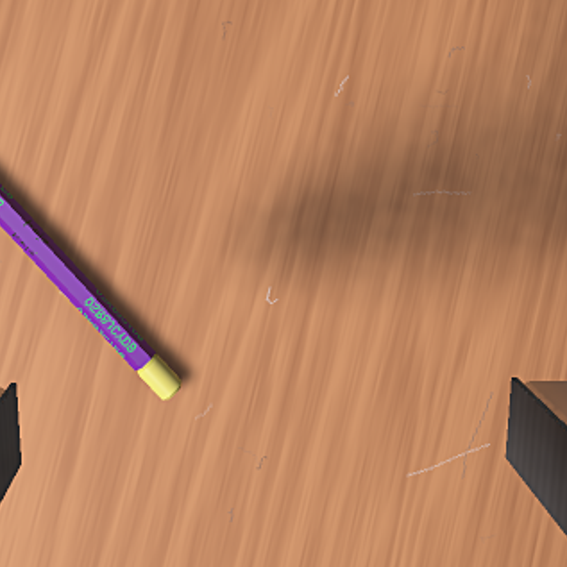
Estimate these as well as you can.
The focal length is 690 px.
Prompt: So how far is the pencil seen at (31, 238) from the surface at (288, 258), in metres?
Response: I'd say 0.080 m.

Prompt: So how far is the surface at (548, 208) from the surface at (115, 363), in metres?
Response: I'd say 0.156 m.

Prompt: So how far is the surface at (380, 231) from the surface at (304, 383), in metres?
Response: I'd say 0.056 m.

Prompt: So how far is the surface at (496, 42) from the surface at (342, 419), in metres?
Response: I'd say 0.139 m.

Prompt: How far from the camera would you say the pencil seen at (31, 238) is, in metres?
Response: About 0.195 m from the camera.

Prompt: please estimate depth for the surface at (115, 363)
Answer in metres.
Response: Approximately 0.212 m.

